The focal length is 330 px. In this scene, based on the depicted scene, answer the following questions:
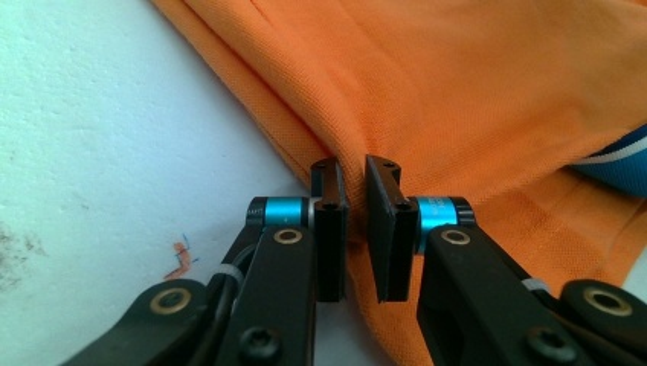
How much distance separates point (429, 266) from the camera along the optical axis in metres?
0.072

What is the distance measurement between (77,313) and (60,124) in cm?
6.2

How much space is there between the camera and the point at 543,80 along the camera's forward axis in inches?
6.63

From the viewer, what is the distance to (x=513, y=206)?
0.121m

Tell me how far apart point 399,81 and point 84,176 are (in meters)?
0.119

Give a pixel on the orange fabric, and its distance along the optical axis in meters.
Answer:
(475, 92), 0.154 meters

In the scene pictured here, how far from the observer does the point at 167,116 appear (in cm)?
11.8

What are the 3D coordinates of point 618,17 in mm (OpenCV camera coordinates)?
(189, -106, 211)

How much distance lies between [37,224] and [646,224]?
0.715ft

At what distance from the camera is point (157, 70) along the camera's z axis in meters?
0.127

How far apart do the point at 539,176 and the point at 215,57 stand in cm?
13.0

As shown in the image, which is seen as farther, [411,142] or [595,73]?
[595,73]

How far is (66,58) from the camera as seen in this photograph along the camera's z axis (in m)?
0.119

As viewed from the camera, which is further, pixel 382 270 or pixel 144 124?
pixel 144 124

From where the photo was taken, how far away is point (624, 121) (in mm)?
170

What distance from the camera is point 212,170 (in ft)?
0.366

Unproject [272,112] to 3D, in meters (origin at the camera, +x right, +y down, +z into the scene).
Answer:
(-0.017, -0.023, 0.109)
